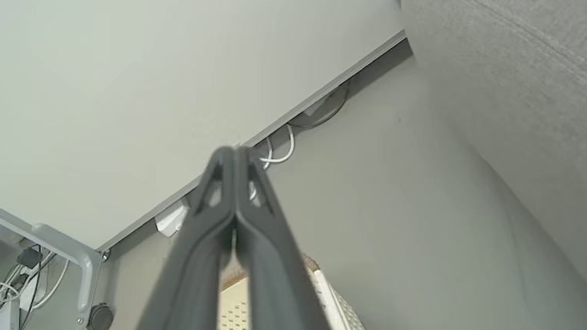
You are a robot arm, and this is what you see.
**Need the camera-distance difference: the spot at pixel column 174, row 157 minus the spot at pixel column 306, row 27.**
The gap is 0.114 metres.

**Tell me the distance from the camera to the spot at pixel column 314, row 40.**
Its depth is about 0.706 metres.

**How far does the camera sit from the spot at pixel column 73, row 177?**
About 0.764 metres.

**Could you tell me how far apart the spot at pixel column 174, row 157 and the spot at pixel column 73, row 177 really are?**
approx 0.227 metres

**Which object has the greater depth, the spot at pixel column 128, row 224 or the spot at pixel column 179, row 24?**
the spot at pixel column 128, row 224

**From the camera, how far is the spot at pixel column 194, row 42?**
Somewhere near 0.644 metres.

